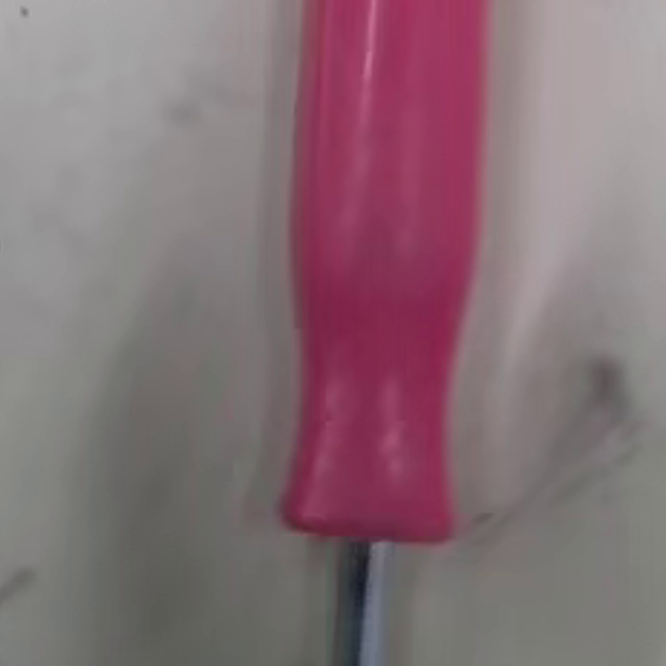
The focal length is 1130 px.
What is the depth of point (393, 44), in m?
0.12
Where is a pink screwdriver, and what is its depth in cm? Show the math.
Position in the image: (387, 131)
Edges: (299, 311), (460, 319)
Size in the image = √((460 − 299)² + (319 − 311)²) = 161 px
Actual size ≈ 1.7 cm
Distance = focal length × actual size / size in the image = 1130 × 1.7 / 161 = 11.9 cm
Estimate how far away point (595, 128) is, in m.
0.13
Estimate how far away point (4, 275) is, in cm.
13.3
